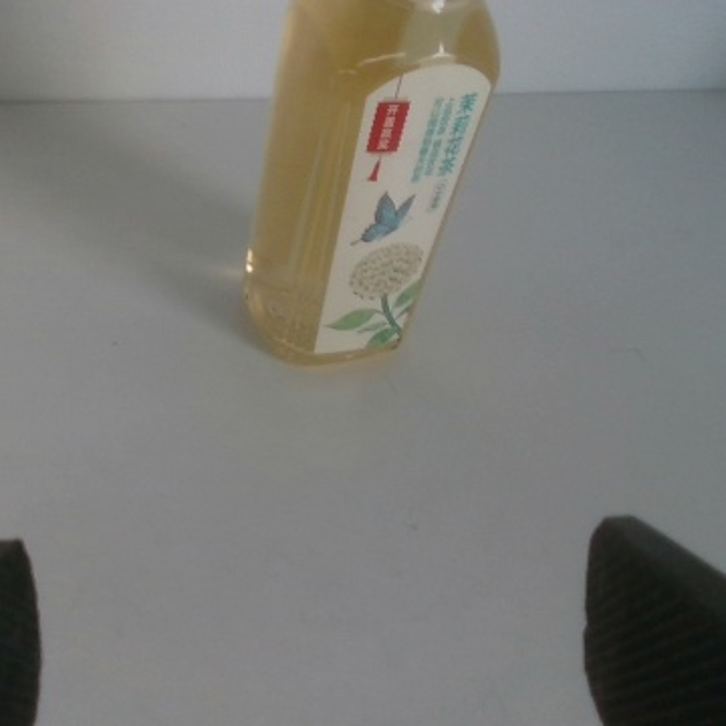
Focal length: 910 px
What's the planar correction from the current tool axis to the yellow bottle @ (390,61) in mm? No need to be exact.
right: 25 millimeters and up: 59 millimeters
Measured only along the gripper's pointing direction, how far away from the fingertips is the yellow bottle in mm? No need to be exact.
174 millimeters
